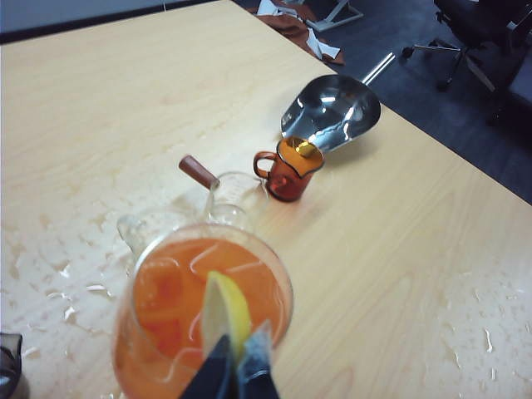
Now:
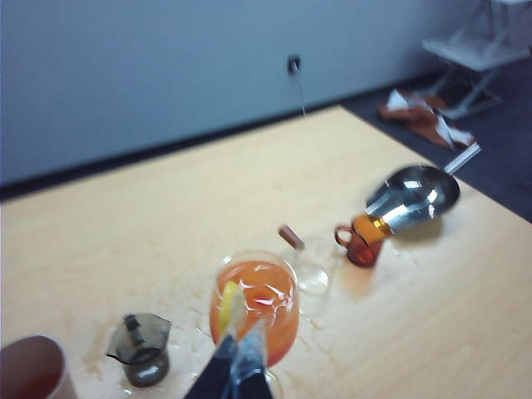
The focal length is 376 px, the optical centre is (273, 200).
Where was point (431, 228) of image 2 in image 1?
[349, 149]
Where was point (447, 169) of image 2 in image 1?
[362, 80]
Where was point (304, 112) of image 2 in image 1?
[165, 8]
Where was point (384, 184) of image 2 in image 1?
[296, 98]
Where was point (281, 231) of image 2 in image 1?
[182, 163]
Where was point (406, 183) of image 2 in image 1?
[320, 97]
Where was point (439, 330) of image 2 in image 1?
[376, 266]
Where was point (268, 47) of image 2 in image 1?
out of view
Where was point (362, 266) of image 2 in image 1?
[286, 201]
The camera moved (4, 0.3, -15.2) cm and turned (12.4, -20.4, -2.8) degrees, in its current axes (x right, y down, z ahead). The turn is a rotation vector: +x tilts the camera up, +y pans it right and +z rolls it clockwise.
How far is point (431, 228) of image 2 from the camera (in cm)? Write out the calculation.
Match in image 1: (349, 149)
Lens distortion: small
Without the rotation = (349, 149) rotated by (-12.4, 20.4, 2.8) degrees = (507, 238)
Parallax in x = 507 - 431 = 76 px
Pixels from centre = 507 - 273 = 234 px
Depth = (focal length * move right - pixels from centre * move ahead) / parallax = (376 * 4 - 234 * (-15.2)) / 76 = (1504 - (-3556.8)) / 76 = 5060.8 / 76 = 66.6 cm
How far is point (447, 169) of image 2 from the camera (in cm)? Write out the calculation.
Match in image 1: (362, 80)
Lens distortion: small
Without the rotation = (362, 80) rotated by (-12.4, 20.4, 2.8) degrees = (520, 162)
Parallax in x = 520 - 447 = 73 px
Pixels from centre = 520 - 273 = 247 px
Depth = (focal length * move right - pixels from centre * move ahead) / parallax = (376 * 4 - 247 * (-15.2)) / 73 = (1504 - (-3754.4)) / 73 = 5258.4 / 73 = 72.0 cm
